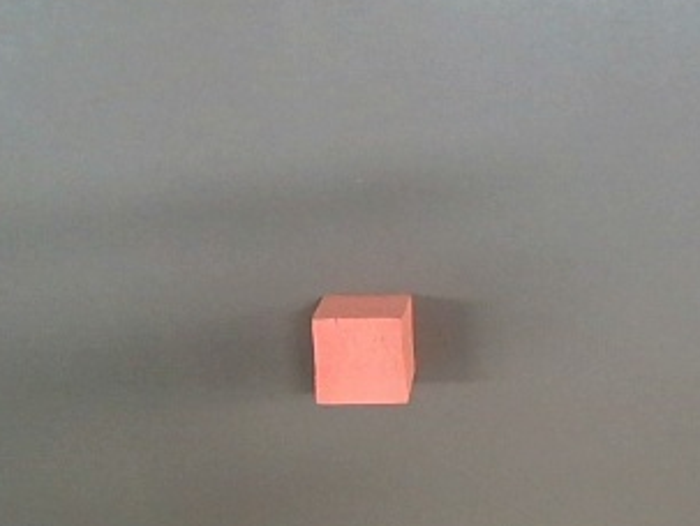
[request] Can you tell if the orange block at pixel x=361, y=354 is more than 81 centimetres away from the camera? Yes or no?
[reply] no
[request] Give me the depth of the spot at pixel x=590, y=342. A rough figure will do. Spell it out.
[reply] sixty-four centimetres
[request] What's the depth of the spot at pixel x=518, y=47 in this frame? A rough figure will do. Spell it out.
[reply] fifty-nine centimetres
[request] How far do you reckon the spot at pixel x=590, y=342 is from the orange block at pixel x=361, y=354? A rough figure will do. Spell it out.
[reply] seventeen centimetres
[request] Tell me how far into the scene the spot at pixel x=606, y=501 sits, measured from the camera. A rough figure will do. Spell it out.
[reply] sixty-six centimetres
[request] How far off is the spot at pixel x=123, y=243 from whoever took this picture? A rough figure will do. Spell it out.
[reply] sixty-seven centimetres
